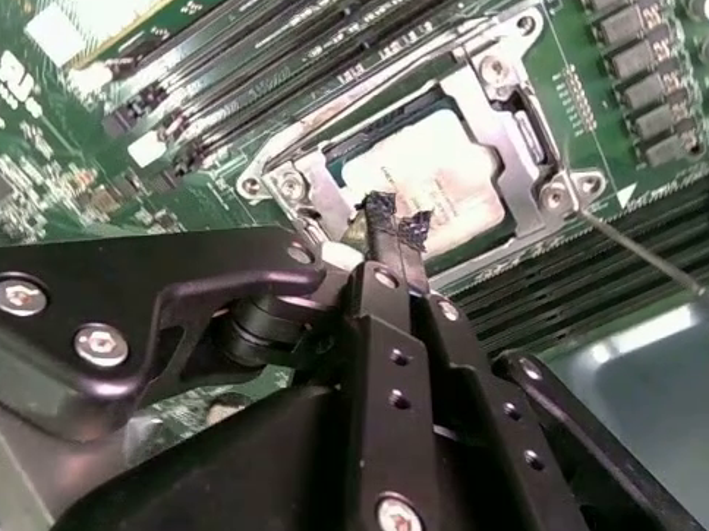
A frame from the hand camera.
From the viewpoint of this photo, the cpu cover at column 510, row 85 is 17.0 cm away.
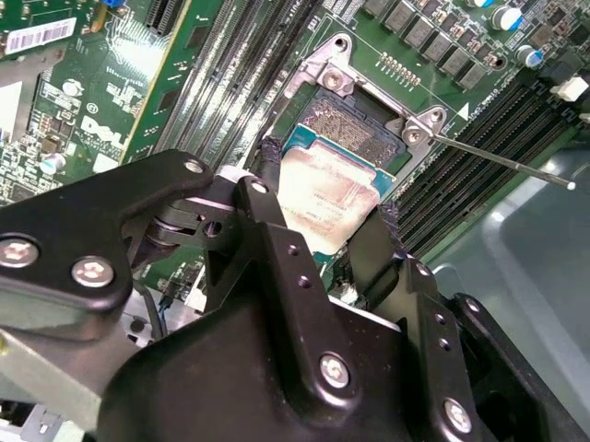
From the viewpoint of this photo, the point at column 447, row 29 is 14.9 cm away.
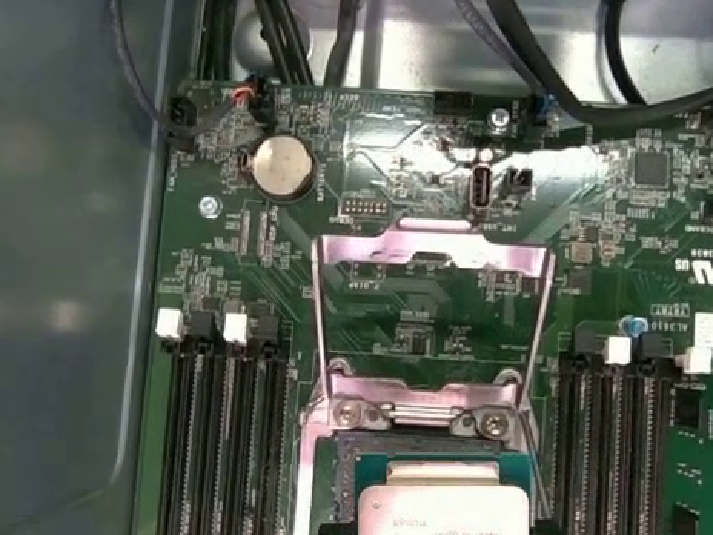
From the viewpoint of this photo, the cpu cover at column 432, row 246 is 14.8 cm away.
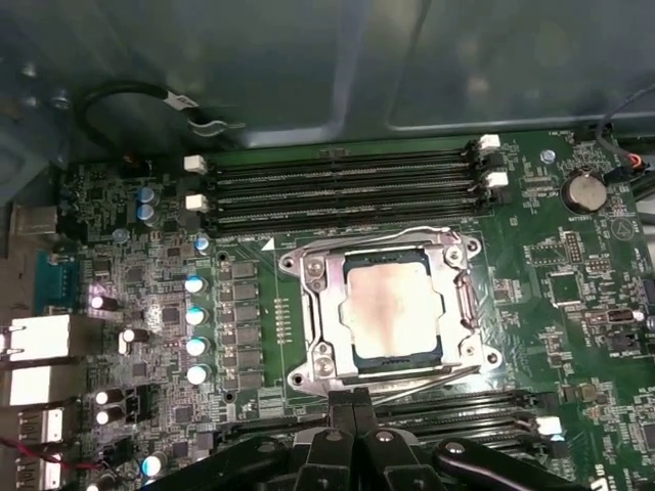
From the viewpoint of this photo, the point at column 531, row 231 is 21.2 cm away.
